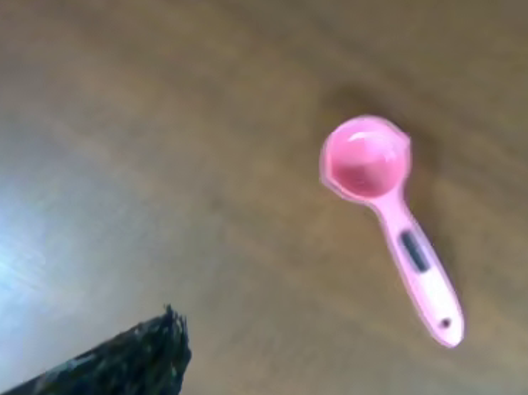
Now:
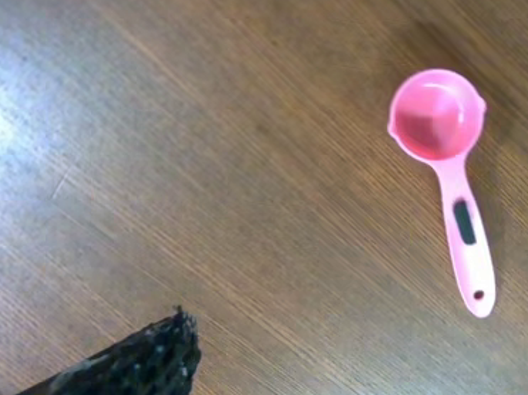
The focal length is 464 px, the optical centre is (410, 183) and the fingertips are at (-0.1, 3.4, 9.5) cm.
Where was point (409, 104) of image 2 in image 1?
[340, 155]
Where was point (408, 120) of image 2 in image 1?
[342, 169]
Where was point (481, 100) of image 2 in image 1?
[404, 137]
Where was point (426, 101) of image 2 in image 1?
[356, 151]
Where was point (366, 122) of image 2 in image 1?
[309, 181]
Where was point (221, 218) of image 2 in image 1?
[186, 294]
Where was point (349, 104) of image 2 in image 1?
[290, 168]
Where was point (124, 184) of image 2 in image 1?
[91, 278]
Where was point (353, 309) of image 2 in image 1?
[328, 363]
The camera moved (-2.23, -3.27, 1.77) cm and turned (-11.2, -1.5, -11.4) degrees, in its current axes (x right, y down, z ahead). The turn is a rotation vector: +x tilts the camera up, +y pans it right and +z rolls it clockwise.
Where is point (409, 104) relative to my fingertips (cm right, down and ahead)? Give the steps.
In image 1: (340, 155)
Lens distortion: small
Without the rotation = (340, 155) rotated by (11.2, 1.5, 11.4) degrees = (366, 50)
Shift in y = 50 - 104 = -54 px
Pixels from centre = 50 - 183 = -133 px
Depth = (focal length · move down - pixels from centre · move ahead) / shift = (464 · (-3.27) - (-133) · 1.77) / (-54) = (-1517.28 - (-235.41)) / (-54) = -1281.87 / (-54) = 23.7 cm
Right of the camera = (x - centre x) · depth / focal length = (409 - 410) · 23.7 / 464 = -0.1 cm
Down from the camera = (y - centre y) · depth / focal length = (104 - 183) · 23.7 / 464 = -4.0 cm
Offset = (right, down, depth) - fingertips = (-0.1, -4.0, 23.7) - (-0.1, 3.4, 9.5) = (0.0, -7.4, 14.2) cm
Would closing now pinch that exact spot? no
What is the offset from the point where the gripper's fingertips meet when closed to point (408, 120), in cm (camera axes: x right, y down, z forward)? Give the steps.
In image 1: (342, 169)
Lens distortion: small
Without the rotation = (342, 169) rotated by (11.2, 1.5, 11.4) degrees = (366, 65)
Shift in y = 65 - 120 = -55 px
Pixels from centre = 65 - 183 = -118 px
Depth = (focal length · move down - pixels from centre · move ahead) / shift = (464 · (-3.27) - (-118) · 1.77) / (-55) = (-1517.28 - (-208.86)) / (-55) = -1308.42 / (-55) = 23.8 cm
Right of the camera = (x - centre x) · depth / focal length = (408 - 410) · 23.8 / 464 = -0.1 cm
Down from the camera = (y - centre y) · depth / focal length = (120 - 183) · 23.8 / 464 = -3.2 cm
Offset = (right, down, depth) - fingertips = (-0.1, -3.2, 23.8) - (-0.1, 3.4, 9.5) = (0.0, -6.6, 14.3) cm
Would closing now pinch that exact spot? no
